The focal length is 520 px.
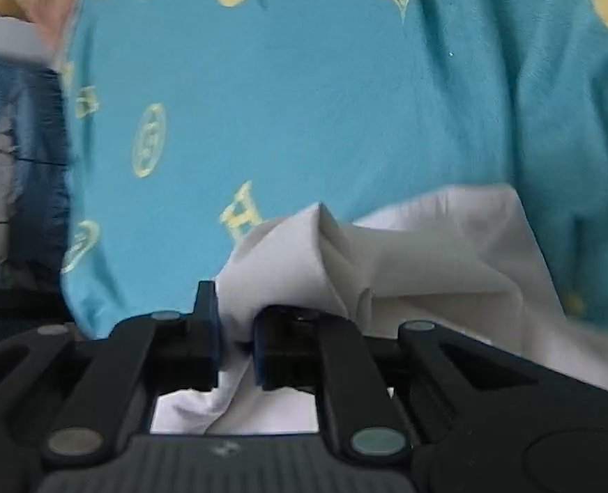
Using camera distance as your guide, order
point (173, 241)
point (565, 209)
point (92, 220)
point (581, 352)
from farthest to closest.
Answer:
1. point (92, 220)
2. point (173, 241)
3. point (565, 209)
4. point (581, 352)

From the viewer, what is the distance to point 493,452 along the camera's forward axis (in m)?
0.058

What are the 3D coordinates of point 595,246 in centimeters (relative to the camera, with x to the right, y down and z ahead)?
(12.4, 0.4, 19.5)

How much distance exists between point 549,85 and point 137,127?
0.452 metres

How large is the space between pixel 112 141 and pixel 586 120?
54.8 centimetres

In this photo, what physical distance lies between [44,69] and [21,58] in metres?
0.075

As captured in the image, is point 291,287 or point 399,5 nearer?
point 291,287

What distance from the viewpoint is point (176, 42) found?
48.4cm

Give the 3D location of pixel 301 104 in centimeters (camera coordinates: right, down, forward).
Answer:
(-0.1, -9.5, 34.2)

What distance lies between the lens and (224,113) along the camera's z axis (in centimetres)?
41.1

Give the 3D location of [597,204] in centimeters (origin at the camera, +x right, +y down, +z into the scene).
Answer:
(11.6, -1.2, 18.1)

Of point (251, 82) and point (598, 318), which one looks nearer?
point (598, 318)

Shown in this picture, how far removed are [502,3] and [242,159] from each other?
223mm

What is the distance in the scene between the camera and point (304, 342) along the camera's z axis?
100 mm

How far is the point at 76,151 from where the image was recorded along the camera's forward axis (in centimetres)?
72.9

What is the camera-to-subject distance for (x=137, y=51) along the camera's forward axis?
56.2cm

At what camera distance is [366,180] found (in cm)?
29.4

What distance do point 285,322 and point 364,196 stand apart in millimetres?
198

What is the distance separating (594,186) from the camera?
183mm

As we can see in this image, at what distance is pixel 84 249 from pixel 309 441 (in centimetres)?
61.0

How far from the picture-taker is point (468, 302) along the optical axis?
0.517 ft

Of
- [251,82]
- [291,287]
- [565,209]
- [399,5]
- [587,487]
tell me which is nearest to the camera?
[587,487]

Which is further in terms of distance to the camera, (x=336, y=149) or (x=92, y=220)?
(x=92, y=220)
